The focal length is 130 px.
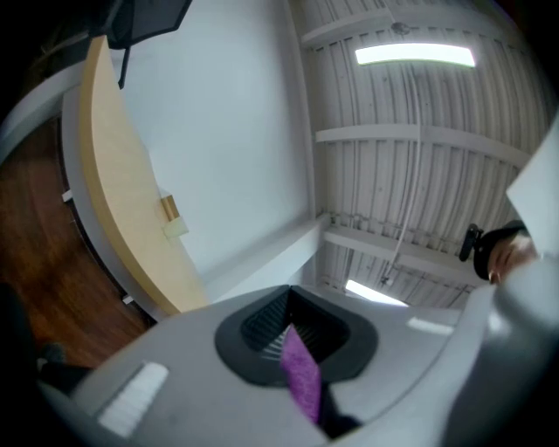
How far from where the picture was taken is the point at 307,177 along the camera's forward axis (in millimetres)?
1818

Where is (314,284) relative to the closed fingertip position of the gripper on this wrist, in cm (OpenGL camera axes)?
(60.9, -135.2, -262.1)

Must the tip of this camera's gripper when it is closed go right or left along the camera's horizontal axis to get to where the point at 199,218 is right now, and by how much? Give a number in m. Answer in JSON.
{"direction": "left", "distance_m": 0.737}

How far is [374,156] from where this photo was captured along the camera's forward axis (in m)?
1.399

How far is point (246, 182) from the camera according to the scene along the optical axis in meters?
1.224

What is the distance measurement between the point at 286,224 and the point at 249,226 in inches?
21.92

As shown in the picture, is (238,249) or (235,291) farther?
(238,249)

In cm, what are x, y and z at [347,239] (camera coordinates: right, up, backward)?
(89.1, -27.1, -181.6)

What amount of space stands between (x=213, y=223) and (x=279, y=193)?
820 millimetres

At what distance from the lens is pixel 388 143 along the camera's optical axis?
1.211 m

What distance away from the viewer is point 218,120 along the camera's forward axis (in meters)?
0.871

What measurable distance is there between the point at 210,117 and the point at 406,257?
2.548 m

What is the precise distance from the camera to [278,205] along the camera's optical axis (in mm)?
1584

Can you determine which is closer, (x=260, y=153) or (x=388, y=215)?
(x=260, y=153)

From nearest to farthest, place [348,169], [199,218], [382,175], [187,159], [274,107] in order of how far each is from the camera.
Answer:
1. [187,159]
2. [199,218]
3. [274,107]
4. [382,175]
5. [348,169]

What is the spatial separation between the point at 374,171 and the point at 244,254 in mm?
1911

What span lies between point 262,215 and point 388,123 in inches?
73.50

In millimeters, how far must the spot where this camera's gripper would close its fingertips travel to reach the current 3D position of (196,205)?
1136

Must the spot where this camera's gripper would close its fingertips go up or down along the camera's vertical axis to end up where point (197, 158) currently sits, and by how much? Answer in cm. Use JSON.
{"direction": "up", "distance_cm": 54.8}

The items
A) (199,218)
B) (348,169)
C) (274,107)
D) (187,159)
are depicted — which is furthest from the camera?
(348,169)

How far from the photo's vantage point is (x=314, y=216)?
2.025 m

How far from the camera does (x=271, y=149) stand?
1.311 metres

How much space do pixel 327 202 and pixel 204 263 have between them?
1956mm

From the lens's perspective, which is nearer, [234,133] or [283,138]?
[234,133]

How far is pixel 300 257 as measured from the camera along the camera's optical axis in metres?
1.782

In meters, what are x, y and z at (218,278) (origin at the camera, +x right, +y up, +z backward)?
(-0.680, -0.575, -1.182)

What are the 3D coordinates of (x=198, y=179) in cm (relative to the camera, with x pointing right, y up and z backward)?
(-70.0, 33.5, -91.3)
